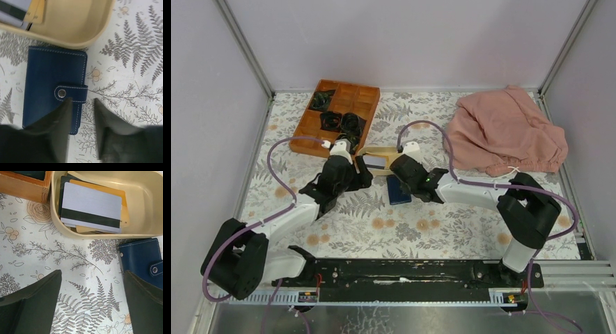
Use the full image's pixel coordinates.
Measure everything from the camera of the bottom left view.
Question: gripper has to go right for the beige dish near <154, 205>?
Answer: Yes

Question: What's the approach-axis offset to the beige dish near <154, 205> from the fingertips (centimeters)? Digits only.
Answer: 15.6

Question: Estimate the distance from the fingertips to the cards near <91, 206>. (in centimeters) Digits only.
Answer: 9.6

